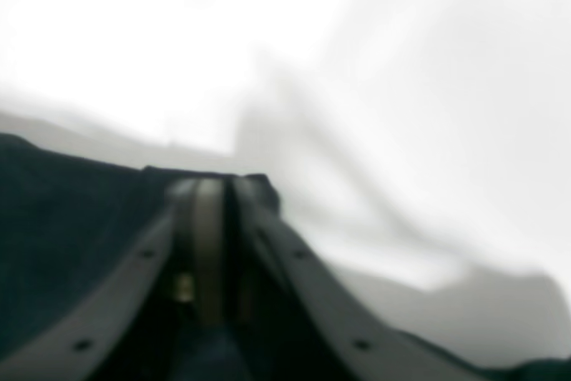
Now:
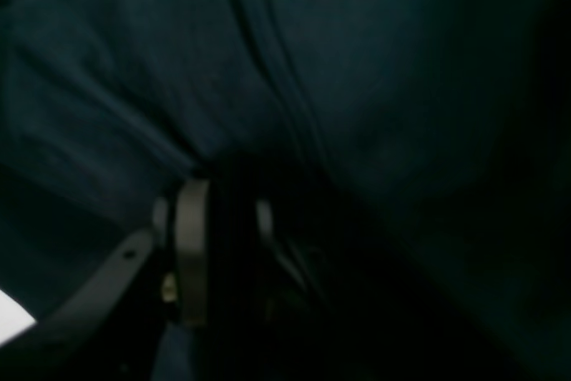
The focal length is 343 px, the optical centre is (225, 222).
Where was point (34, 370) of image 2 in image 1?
on the gripper
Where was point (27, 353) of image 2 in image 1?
on the gripper
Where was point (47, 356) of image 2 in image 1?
on the gripper
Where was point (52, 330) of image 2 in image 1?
on the gripper
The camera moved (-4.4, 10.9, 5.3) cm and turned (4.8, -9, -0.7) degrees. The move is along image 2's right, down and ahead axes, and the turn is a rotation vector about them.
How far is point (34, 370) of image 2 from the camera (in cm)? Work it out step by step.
Same point in image 1: it moves with the camera, so can't triangulate
Depth: about 5.1 cm
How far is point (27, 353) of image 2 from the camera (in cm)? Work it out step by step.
Same point in image 1: it moves with the camera, so can't triangulate
Depth: about 5.5 cm
